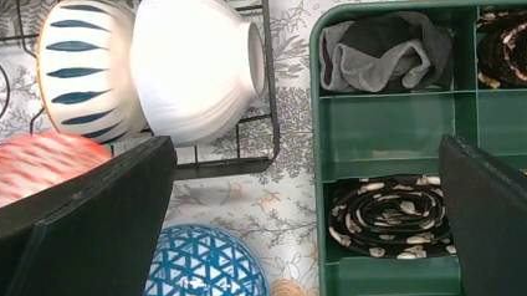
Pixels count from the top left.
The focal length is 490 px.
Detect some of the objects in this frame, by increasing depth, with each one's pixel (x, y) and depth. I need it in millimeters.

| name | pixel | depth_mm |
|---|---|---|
| white bowl | [86, 85] | 313 |
| gray folded sock | [394, 51] | 354 |
| rolled patterned belt | [400, 215] | 385 |

